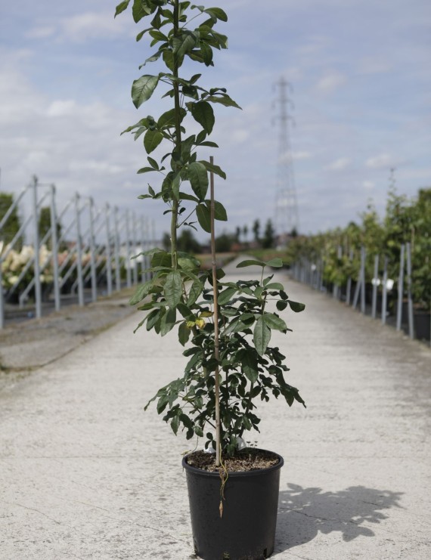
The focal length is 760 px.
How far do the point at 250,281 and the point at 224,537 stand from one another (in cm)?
109

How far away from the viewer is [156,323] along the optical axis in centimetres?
311

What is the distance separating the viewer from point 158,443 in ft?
16.9

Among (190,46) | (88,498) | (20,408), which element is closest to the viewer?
(190,46)

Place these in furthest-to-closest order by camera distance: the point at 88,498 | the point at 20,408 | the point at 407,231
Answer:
the point at 407,231, the point at 20,408, the point at 88,498

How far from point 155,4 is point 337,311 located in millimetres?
13141

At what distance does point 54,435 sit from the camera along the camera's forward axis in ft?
17.7

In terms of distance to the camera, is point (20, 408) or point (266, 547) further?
point (20, 408)

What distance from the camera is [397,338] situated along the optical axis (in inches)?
432

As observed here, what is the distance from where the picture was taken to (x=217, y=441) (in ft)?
10.7

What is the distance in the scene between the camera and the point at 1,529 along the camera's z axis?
11.9ft

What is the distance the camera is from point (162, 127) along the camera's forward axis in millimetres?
3277

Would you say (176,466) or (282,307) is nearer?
(282,307)

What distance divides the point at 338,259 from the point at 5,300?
28.8 ft

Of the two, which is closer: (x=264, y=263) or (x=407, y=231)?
(x=264, y=263)

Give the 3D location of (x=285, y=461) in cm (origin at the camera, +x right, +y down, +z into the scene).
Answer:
(43, 113, 469)

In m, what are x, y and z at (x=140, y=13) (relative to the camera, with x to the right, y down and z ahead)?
(-0.32, -1.13, 3.19)

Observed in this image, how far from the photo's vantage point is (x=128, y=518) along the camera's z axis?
372cm

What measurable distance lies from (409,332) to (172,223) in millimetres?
8584

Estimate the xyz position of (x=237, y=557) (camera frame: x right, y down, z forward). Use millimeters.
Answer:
(94, 1173, 3193)

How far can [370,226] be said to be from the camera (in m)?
15.6

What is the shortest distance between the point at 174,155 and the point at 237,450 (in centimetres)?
134

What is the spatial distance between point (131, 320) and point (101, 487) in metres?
10.9
